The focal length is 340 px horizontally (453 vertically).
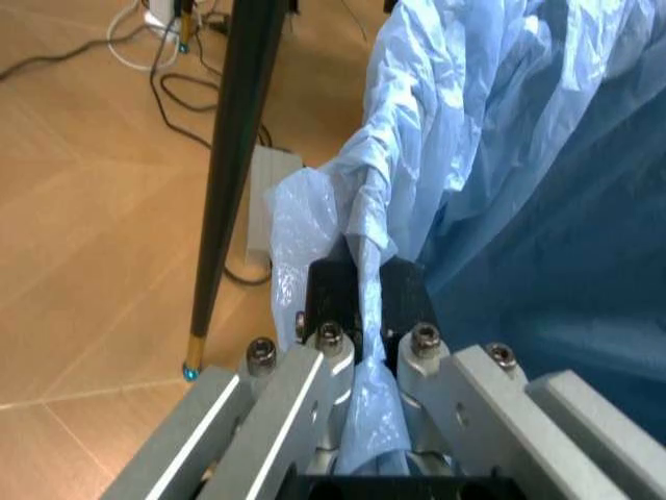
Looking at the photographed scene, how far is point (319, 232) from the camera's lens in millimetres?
133

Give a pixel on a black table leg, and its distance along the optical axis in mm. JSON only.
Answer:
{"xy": [233, 167], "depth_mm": 359}

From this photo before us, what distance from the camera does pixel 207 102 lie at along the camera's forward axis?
3.031 ft

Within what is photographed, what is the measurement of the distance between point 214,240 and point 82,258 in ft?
1.241

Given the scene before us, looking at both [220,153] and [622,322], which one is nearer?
[622,322]

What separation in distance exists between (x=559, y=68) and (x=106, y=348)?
66.1 cm

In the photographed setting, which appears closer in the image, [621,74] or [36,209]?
[621,74]

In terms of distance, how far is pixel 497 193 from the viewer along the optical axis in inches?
6.74

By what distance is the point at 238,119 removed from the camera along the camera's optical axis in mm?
331

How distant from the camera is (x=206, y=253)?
428 mm

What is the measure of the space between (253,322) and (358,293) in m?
0.600

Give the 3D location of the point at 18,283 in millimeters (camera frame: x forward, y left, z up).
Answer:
(563, 530, -41)

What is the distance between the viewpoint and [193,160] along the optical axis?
2.662 ft

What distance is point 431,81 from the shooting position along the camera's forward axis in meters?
0.131

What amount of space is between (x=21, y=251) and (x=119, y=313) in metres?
0.189

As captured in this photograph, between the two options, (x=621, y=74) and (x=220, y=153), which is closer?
(x=621, y=74)

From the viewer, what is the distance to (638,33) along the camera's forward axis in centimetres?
15.3

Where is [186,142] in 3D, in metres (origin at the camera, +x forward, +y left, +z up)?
(0.833, 0.359, 0.204)
